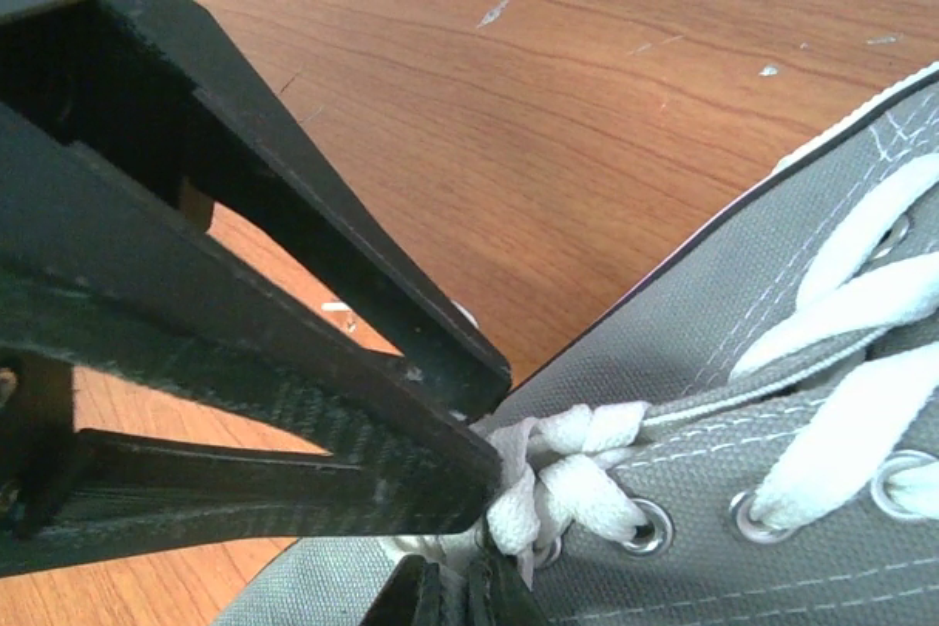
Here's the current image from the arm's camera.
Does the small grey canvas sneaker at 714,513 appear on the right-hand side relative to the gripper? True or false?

true

